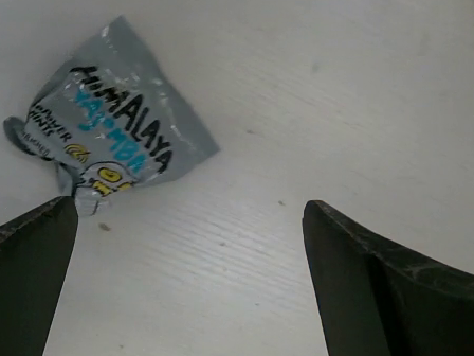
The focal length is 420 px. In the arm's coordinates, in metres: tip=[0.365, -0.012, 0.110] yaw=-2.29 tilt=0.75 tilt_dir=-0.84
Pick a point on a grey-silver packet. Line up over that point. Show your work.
Grey-silver packet: pixel (116, 120)
Spot straight below the gripper: (176, 170)
Gap right in the image ≈ -0.032 m
Gap up in the image ≈ 0.028 m
Image right, in the arm's axes = (cos(yaw), sin(yaw)) = (cos(-2.29), sin(-2.29)) = (-0.659, -0.752)
Image up, in the arm's axes = (-sin(yaw), cos(yaw)) = (0.752, -0.659)
Move = gap right · image right + gap up · image up = -0.032 · (-0.659, -0.752) + 0.028 · (0.752, -0.659) = (0.042, 0.006) m
Target = tip + move = (0.365, -0.012) + (0.042, 0.006) = (0.407, -0.006) m
Distance to move = √(0.042² + 0.006²) = 0.042 m
Lined up already (within 0.02 m)? 0.042 ≥ 0.02, so no
